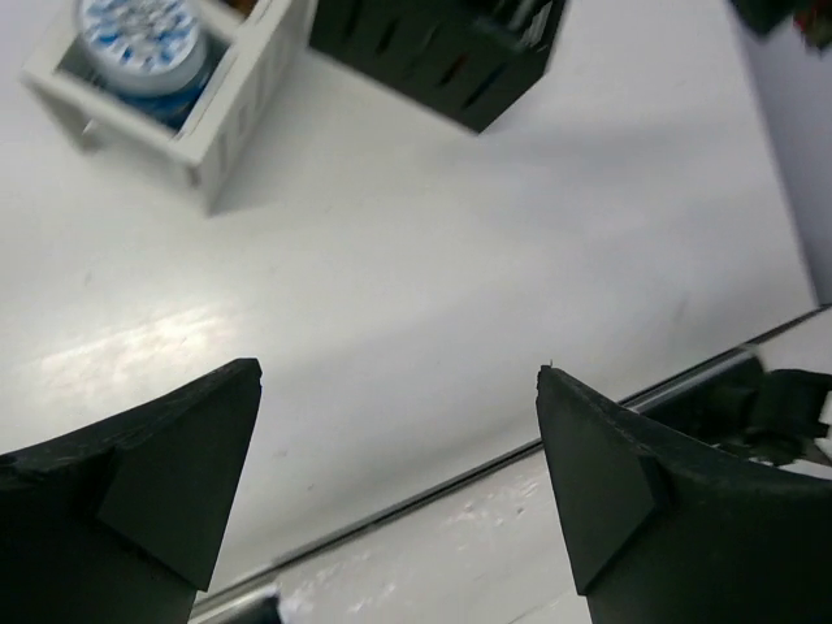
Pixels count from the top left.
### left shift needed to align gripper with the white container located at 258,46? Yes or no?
Yes.

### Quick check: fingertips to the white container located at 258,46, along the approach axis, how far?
~26.6 centimetres.

